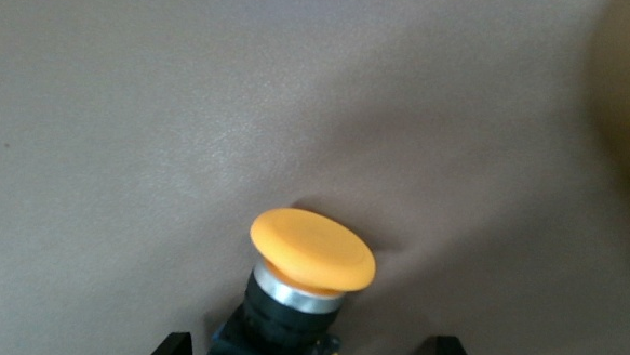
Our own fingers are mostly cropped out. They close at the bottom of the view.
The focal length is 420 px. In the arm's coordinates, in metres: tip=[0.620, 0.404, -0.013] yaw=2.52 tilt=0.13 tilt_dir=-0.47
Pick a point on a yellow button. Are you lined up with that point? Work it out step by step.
Yellow button: pixel (311, 250)
Going straight down, the gripper lands at: (318, 345)
Error right in the picture ≈ 0.007 m
Error up in the picture ≈ 0.049 m
Picture right, in the arm's axes = (cos(yaw), sin(yaw)) = (cos(2.52), sin(2.52)) = (-0.813, 0.582)
Picture up, in the arm's axes = (-sin(yaw), cos(yaw)) = (-0.582, -0.813)
Move = error right × picture right + error up × picture up = 0.007 × (-0.813, 0.582) + 0.049 × (-0.582, -0.813) = (-0.034, -0.036) m
Goal = tip + move = (0.620, 0.404) + (-0.034, -0.036) = (0.586, 0.368) m
Length of the move = √((-0.034)² + (-0.036)²) = 0.050 m
Lined up (within 0.02 m)? 0.050 ≥ 0.02, so no
